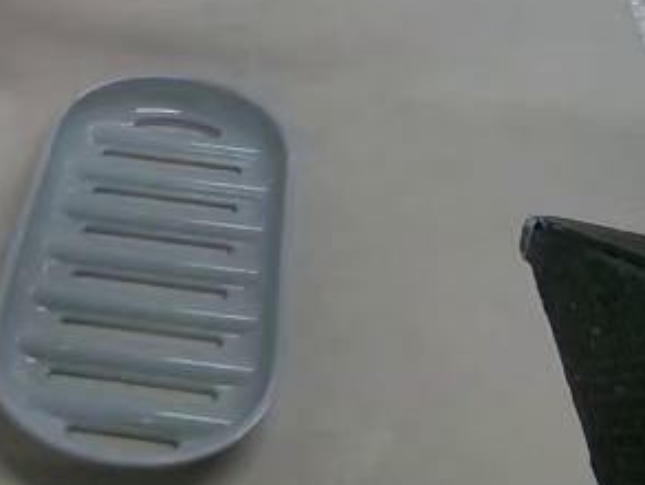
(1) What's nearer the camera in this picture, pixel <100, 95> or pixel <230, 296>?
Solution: pixel <230, 296>
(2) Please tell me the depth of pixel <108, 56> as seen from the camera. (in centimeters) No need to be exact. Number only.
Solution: 22
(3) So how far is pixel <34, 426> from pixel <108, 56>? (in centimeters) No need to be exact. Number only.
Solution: 11
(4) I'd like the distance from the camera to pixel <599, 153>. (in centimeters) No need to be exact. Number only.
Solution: 23
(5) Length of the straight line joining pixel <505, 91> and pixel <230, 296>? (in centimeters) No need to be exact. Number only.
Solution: 10
